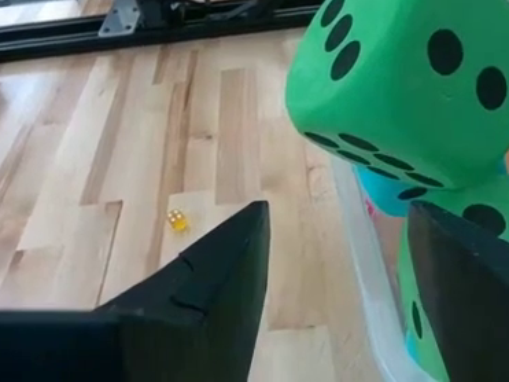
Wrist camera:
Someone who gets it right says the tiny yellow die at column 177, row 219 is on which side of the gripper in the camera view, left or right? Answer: left
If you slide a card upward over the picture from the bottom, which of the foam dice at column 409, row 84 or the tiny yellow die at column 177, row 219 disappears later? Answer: the foam dice
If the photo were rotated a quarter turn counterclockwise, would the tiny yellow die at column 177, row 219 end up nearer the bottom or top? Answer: bottom
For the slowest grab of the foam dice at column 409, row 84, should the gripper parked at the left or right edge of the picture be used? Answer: left
